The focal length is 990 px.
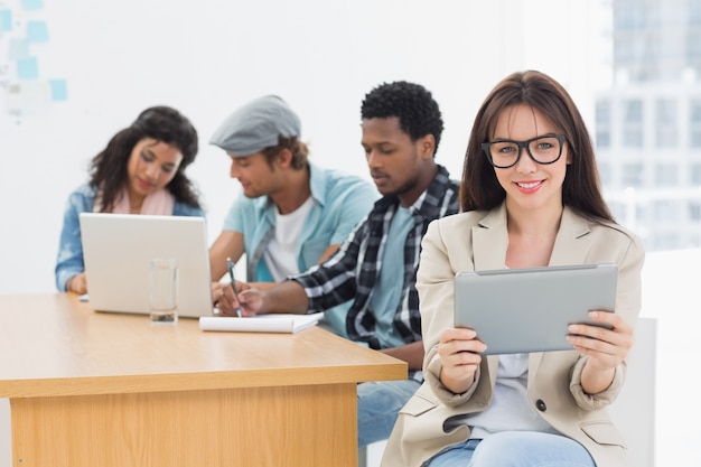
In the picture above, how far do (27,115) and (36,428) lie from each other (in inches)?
110

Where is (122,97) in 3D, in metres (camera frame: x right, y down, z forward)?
(-1.05, -0.62, 4.55)

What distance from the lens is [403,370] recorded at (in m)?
2.01

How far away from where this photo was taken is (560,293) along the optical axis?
5.43ft

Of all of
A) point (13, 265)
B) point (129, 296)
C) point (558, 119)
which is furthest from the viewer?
point (13, 265)

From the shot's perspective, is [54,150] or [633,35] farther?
[633,35]

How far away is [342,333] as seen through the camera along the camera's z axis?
330 cm

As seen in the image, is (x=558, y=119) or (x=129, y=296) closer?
(x=558, y=119)

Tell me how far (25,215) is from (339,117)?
1604mm

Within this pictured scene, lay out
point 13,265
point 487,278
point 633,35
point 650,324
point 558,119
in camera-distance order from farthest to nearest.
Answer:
point 633,35, point 13,265, point 650,324, point 558,119, point 487,278

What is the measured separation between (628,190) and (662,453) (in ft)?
7.39

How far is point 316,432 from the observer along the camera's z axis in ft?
6.72

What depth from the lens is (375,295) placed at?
111 inches

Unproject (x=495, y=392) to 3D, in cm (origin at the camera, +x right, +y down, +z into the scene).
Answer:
(28, 31, 190)

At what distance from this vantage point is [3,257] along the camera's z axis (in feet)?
14.6

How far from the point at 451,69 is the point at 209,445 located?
358cm

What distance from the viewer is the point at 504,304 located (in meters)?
1.66

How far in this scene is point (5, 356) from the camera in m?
2.13

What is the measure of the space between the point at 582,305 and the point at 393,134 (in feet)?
4.15

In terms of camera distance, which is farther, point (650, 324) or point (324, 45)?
point (324, 45)

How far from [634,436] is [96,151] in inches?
118

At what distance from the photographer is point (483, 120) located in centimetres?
200

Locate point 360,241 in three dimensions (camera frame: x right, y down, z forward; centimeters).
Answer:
(3, 2, 290)
